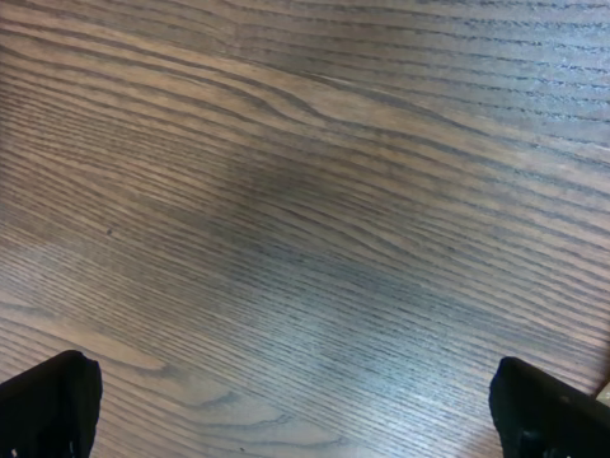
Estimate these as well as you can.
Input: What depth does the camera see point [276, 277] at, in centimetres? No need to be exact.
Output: Its depth is about 19 centimetres.
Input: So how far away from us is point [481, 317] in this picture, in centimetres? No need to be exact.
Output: Somewhere near 17 centimetres.
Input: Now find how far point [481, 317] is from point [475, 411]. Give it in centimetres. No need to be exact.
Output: approx 5 centimetres
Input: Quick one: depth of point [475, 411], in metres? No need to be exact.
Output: It's about 0.19 metres away.
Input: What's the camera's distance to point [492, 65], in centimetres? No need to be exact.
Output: That's 15 centimetres.
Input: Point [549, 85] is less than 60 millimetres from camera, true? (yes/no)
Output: no
